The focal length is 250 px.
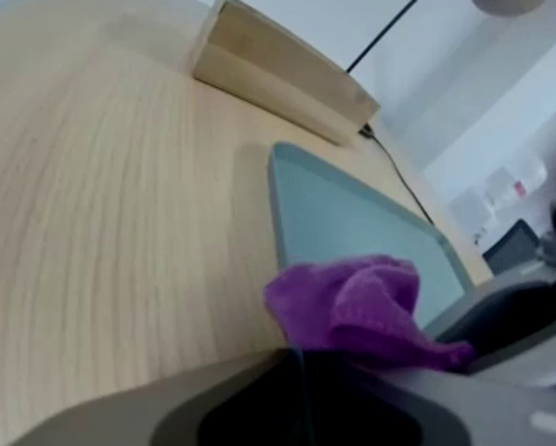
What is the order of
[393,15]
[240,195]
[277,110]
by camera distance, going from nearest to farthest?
[240,195]
[277,110]
[393,15]

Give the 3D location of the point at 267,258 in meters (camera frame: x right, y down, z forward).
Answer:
(-0.006, 0.021, 0.145)

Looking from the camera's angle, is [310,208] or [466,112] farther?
[466,112]

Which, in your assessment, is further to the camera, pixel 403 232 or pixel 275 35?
pixel 403 232

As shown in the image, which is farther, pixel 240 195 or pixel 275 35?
pixel 275 35

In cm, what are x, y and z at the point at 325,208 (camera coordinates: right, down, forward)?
(4.0, -1.2, 21.0)

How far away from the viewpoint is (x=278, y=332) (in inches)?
4.64

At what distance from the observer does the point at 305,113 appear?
0.285 meters

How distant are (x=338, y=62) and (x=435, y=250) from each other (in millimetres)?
803

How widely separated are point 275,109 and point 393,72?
0.931m

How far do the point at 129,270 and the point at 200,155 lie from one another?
0.323 feet

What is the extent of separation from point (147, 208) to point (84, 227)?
0.032m

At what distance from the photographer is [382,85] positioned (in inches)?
36.97

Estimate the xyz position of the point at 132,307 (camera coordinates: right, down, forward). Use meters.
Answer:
(-0.055, 0.031, 0.084)

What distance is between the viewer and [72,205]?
89 mm

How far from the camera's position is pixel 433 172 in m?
1.086

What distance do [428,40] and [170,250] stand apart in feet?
3.962

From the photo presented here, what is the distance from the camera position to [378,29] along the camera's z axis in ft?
2.402

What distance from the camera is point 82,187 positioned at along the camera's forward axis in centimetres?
9.7

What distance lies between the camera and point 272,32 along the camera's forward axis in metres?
0.201

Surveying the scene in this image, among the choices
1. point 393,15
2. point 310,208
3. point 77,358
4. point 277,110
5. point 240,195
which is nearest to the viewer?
point 77,358

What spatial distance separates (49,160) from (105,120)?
1.93 inches

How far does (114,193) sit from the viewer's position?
0.349 feet
